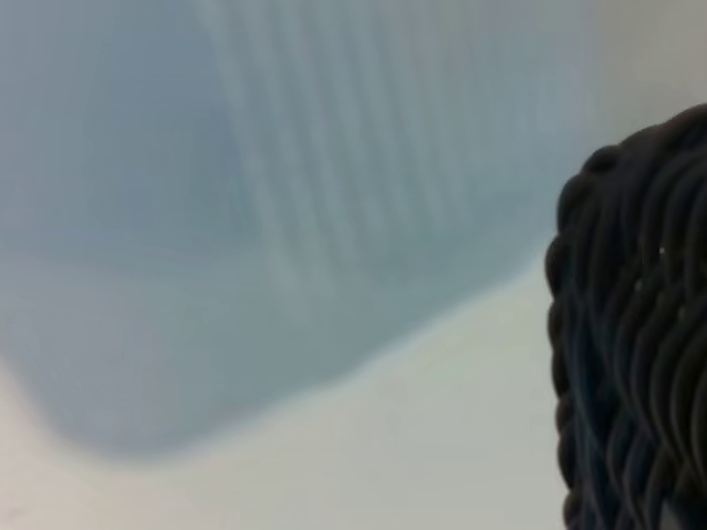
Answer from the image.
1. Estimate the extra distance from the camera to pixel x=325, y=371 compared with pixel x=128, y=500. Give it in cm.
3.8 cm
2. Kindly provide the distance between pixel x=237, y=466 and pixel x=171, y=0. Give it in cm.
13.7 cm
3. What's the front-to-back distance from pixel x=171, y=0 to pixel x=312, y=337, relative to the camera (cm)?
5.1 cm
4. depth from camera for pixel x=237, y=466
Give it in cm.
25.1 cm
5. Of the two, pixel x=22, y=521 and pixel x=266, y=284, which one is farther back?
pixel x=266, y=284
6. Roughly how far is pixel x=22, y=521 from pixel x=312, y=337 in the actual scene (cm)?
9.6 cm
